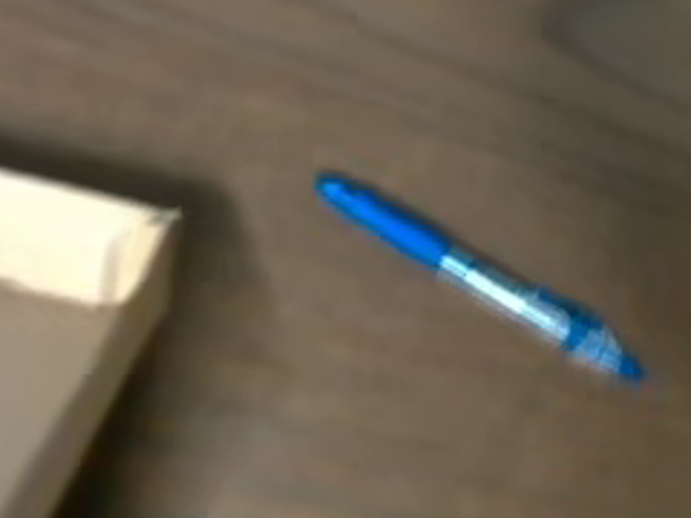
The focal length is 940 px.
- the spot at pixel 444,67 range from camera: 37.9 cm.
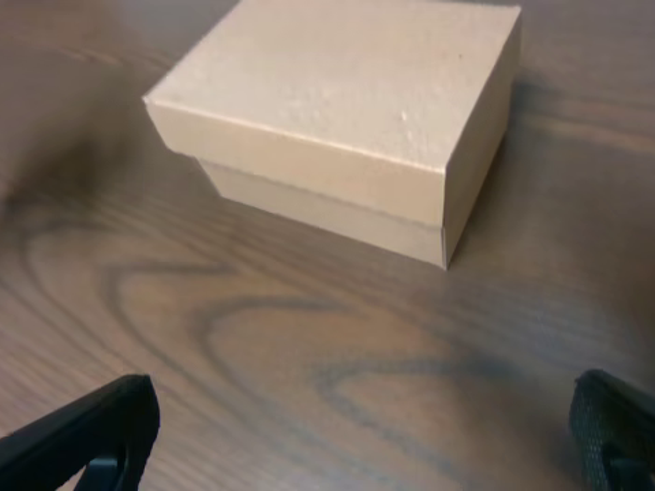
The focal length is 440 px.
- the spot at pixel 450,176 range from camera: 21.0 cm.
